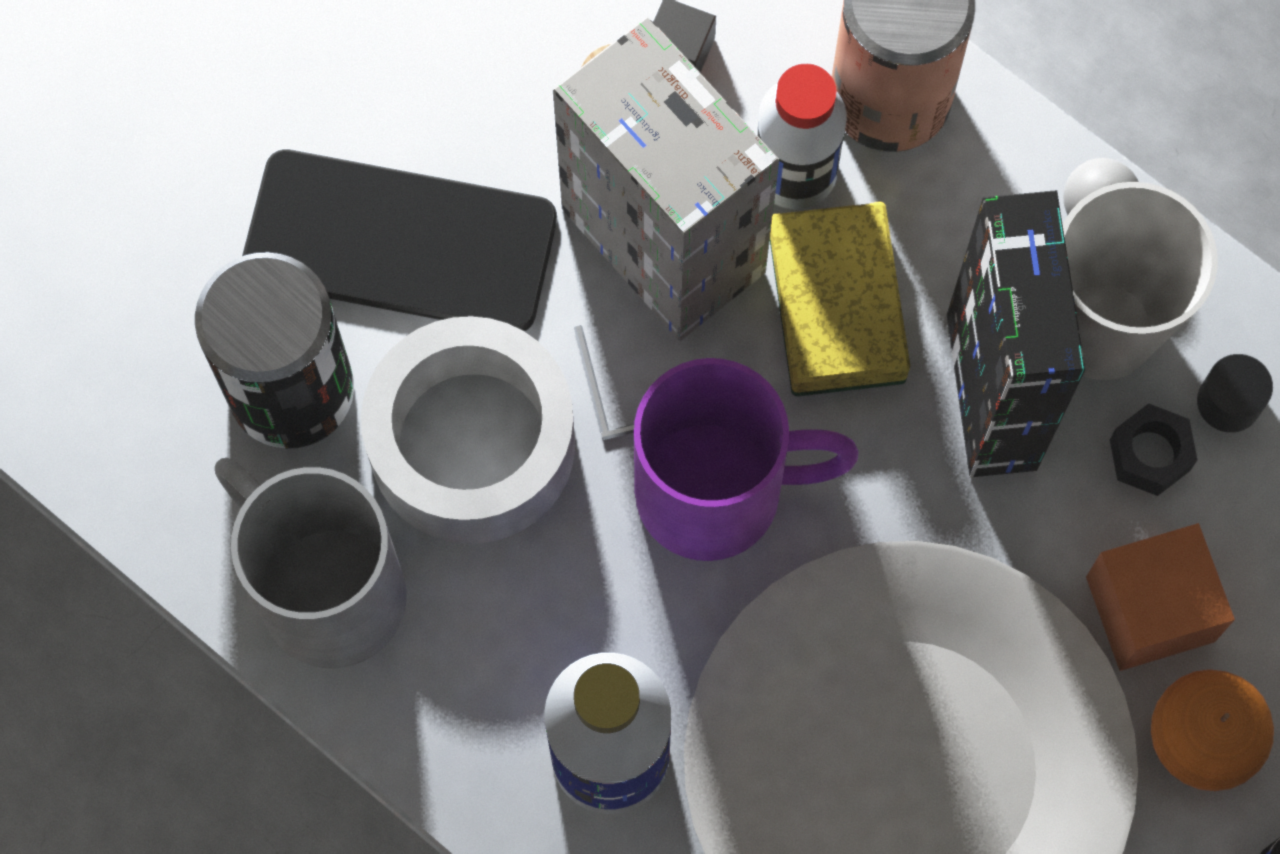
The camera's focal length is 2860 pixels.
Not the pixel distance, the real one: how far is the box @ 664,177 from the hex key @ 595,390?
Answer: 17 centimetres
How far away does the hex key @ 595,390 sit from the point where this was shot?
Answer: 149 centimetres
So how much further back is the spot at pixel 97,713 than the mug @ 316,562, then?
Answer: 69 centimetres
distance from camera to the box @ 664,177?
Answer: 136 centimetres
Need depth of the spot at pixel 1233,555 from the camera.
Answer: 147 centimetres
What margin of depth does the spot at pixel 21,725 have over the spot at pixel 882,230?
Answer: 66 centimetres
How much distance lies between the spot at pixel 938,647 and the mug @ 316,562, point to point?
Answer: 32 centimetres
